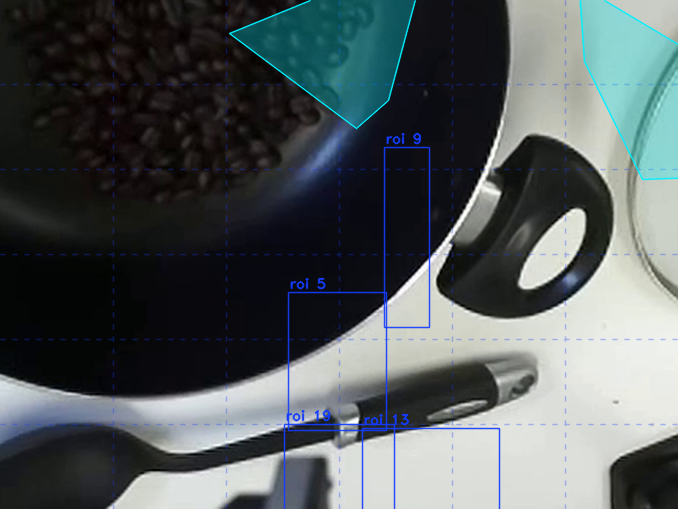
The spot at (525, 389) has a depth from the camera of 69.5 centimetres.
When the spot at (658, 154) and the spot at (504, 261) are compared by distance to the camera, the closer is the spot at (504, 261).
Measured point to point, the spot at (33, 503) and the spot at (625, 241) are 35.5 centimetres apart.
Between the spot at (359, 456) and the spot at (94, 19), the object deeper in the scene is the spot at (359, 456).
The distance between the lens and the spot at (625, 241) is 66.3 centimetres.
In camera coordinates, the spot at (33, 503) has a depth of 59.8 centimetres.
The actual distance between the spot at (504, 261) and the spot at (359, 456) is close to 24.4 centimetres.
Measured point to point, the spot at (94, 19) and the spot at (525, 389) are 34.5 centimetres apart.
